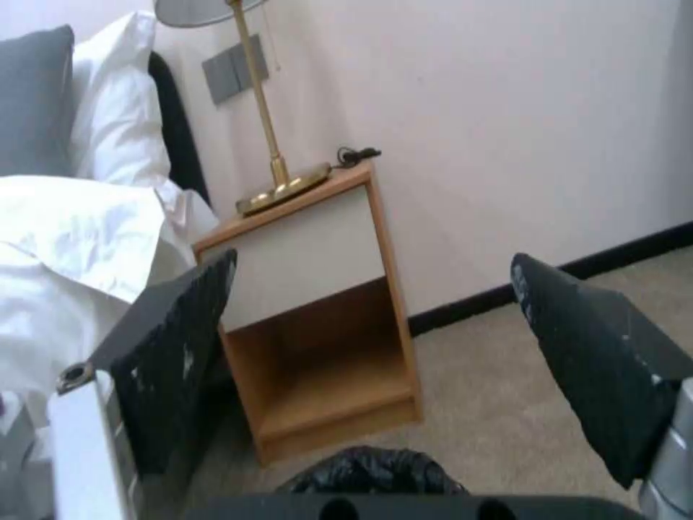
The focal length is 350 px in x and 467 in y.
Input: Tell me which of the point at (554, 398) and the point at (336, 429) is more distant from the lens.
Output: the point at (336, 429)
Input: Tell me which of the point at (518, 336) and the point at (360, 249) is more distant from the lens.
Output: the point at (518, 336)
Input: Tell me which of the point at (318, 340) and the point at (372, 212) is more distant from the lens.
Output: the point at (318, 340)
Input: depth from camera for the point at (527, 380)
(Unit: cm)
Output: 78.3 cm
